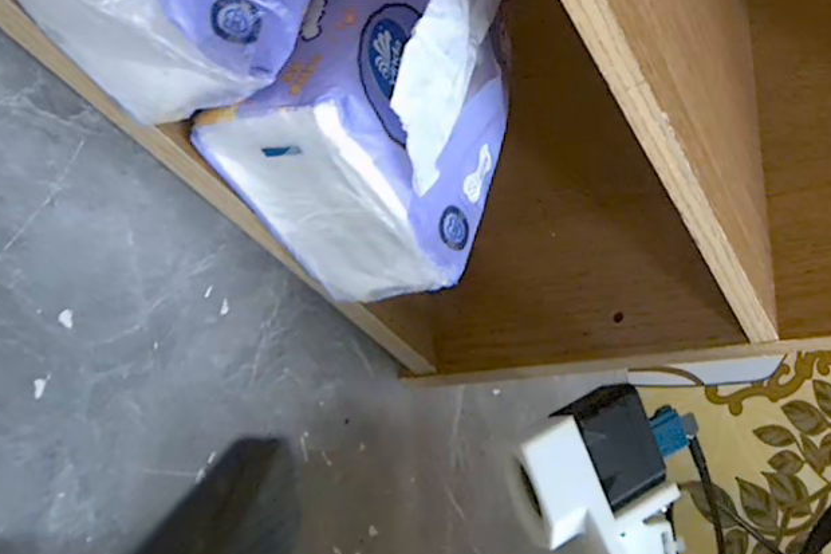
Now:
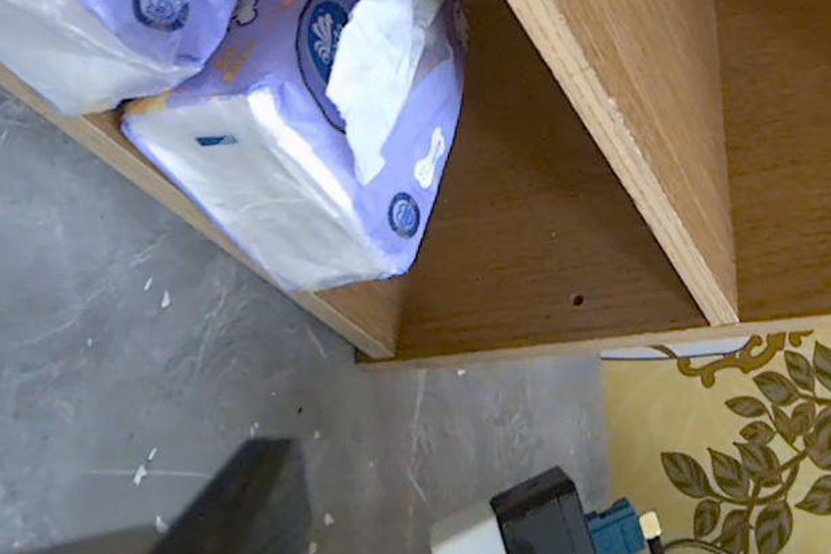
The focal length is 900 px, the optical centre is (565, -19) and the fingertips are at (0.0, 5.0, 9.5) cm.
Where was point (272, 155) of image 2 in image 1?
[335, 165]
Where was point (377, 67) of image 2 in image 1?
[436, 82]
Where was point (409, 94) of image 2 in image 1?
[462, 110]
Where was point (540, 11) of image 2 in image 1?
[601, 26]
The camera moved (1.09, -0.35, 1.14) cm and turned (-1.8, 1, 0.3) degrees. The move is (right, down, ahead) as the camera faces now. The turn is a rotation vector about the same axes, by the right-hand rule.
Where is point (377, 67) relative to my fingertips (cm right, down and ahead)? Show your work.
Same point in image 1: (436, 82)
Lens distortion: small
With the camera's turn undone = (436, 82) rotated by (1.8, -1, -0.3) degrees = (421, 54)
Parallax in x = 421 - 377 = 44 px
Pixels from centre = 421 - 565 = -144 px
Depth = (focal length * move right - pixels from centre * move ahead) / parallax = (900 * 1.09 - (-144) * 1.14) / 44 = (981 - (-164.16)) / 44 = 1145.16 / 44 = 26.0 cm
Right of the camera: about -5.4 cm
Down from the camera: about 2.3 cm
Offset = (right, down, depth) - fingertips = (-5.4, 2.3, 26.0) - (0.0, 5.0, 9.5) = (-5.4, -2.7, 16.5) cm
Would closing now pinch that exact spot? no
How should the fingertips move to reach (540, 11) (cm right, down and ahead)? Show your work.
Same point in image 1: (601, 26)
Lens distortion: small
With the camera's turn undone = (601, 26) rotated by (1.8, -1, -0.3) degrees = (585, -2)
Parallax in x = 585 - 540 = 45 px
Pixels from centre = 585 - 565 = 20 px
Depth = (focal length * move right - pixels from centre * move ahead) / parallax = (900 * 1.09 - 20 * 1.14) / 45 = (981 - 22.8) / 45 = 958.2 / 45 = 21.3 cm
Right of the camera = (x - centre x) * depth / focal length = (540 - 565) * 21.3 / 900 = -0.6 cm
Down from the camera = (y - centre y) * depth / focal length = (11 - (-19)) * 21.3 / 900 = 0.7 cm
Offset = (right, down, depth) - fingertips = (-0.6, 0.7, 21.3) - (0.0, 5.0, 9.5) = (-0.6, -4.3, 11.8) cm
Would closing now pinch that exact spot? no
